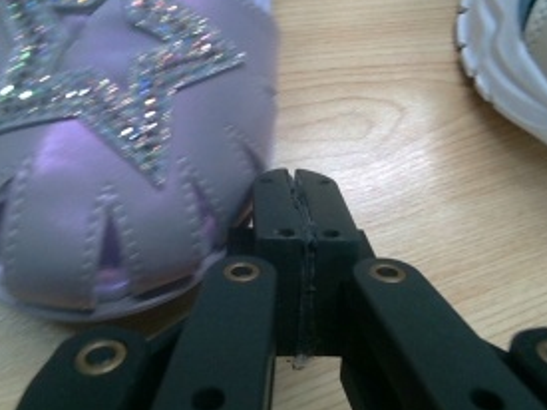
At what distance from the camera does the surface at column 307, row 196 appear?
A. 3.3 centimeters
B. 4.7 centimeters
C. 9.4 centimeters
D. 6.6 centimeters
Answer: C.
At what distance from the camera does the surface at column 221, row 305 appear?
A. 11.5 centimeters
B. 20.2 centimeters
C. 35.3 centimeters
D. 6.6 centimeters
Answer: D.
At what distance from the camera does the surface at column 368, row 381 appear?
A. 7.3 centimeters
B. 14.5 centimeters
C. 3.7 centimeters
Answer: A.
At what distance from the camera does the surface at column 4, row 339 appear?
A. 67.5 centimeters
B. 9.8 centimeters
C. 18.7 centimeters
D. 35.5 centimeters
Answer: B.
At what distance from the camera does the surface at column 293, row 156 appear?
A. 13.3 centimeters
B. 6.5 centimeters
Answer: A.
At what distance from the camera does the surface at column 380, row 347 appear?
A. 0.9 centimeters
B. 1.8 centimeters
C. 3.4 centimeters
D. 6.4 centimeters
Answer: D.
